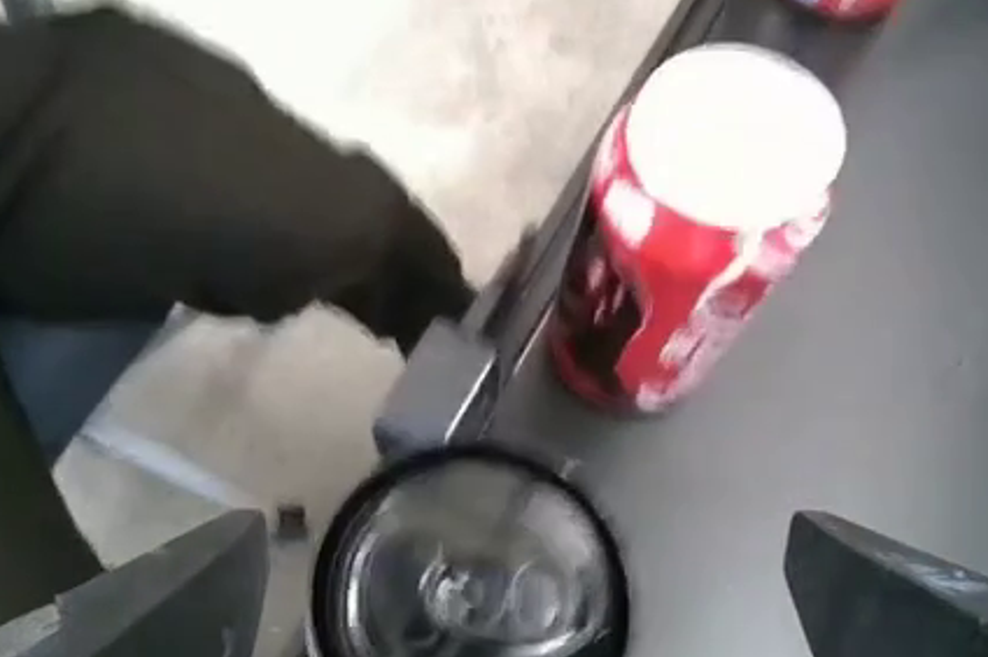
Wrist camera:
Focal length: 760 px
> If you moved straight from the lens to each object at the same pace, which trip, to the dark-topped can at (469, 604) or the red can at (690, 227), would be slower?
the red can
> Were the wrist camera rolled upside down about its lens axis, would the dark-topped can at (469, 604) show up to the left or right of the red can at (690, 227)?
right
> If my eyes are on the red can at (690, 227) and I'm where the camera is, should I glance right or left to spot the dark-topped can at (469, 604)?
left
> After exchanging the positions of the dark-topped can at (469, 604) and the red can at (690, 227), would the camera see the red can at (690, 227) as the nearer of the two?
yes
